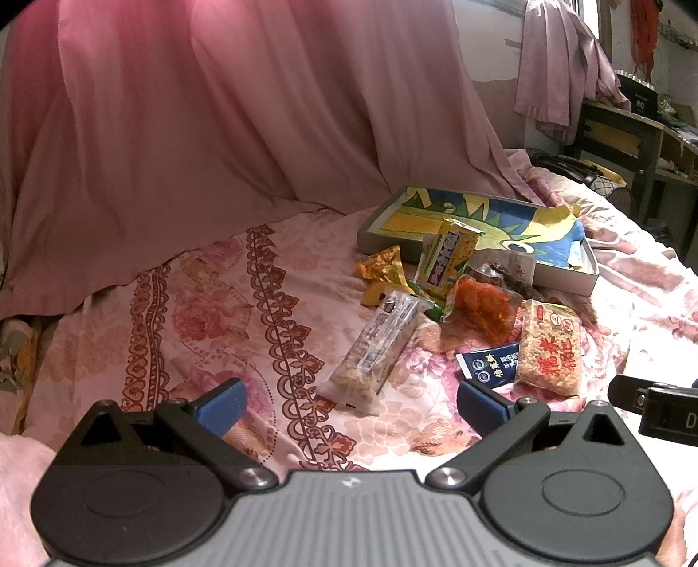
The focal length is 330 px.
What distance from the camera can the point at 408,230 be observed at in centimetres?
54.7

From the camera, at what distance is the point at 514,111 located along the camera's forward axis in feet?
2.635

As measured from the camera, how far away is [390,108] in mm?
646

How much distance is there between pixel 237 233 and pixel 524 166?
2.151ft

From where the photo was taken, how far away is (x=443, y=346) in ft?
1.117

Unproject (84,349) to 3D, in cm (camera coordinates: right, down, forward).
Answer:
(-33.5, 7.7, 31.0)

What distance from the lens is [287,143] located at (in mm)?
588

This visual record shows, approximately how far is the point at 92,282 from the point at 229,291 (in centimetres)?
24.7

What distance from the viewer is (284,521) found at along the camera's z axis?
0.150 ft

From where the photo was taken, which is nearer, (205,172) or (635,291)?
(635,291)

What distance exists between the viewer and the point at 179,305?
39.5cm

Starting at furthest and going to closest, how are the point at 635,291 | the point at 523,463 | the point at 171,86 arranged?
the point at 171,86 → the point at 635,291 → the point at 523,463

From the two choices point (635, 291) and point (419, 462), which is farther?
point (635, 291)

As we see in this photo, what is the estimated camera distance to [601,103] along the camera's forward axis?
67.5cm

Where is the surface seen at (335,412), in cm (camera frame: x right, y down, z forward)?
(-1.2, 11.4, 27.8)

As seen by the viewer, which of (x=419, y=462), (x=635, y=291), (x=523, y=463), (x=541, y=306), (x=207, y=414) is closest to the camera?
(x=523, y=463)

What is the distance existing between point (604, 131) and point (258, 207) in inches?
41.49

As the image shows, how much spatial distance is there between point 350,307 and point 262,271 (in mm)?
139

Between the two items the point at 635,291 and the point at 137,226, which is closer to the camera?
the point at 635,291

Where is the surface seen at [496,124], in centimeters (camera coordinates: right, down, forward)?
(42.4, -46.9, 81.2)

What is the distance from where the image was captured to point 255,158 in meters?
0.599

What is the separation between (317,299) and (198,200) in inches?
13.82

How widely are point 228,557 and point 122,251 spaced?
58.9 cm
